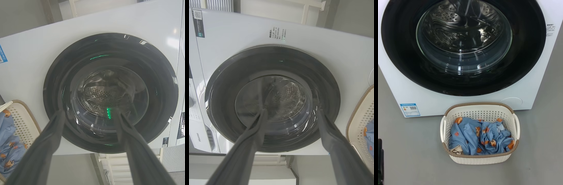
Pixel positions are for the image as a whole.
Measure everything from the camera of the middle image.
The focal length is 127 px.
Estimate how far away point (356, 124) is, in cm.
51.3
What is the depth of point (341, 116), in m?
0.529
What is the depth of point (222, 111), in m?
0.442
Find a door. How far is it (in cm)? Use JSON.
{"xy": [222, 84], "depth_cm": 37.9}
